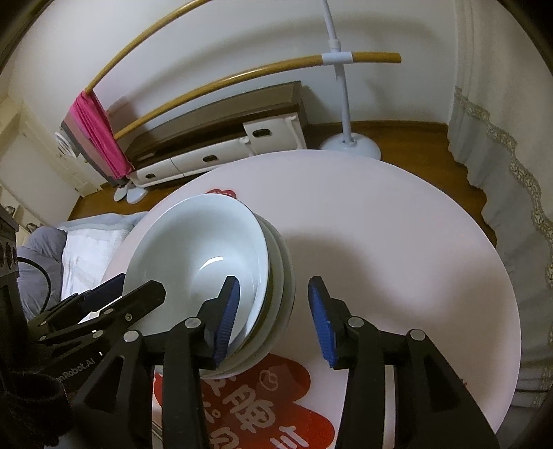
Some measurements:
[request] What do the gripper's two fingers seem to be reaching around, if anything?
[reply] The side of a white bowl
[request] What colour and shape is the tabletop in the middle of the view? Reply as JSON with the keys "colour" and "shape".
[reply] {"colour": "white", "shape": "round"}
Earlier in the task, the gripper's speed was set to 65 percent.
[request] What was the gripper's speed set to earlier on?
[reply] The gripper's speed was set to 65 percent.
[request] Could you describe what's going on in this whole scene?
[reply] A black gripper with its fingers apart is at a tilted white bowl, which seems to sit in or against another pale one, above a red and white patterned area on a pale table. Behind it are a curved wooden rail on a white wall, a pink cloth hanging from the rail, and a low unit with white fronts on a brown floor. A pale curtain with a patterned trim hangs on the right.
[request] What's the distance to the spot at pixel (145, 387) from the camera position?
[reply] 48 mm.
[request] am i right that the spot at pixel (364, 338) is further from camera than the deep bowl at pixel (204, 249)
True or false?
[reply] False.
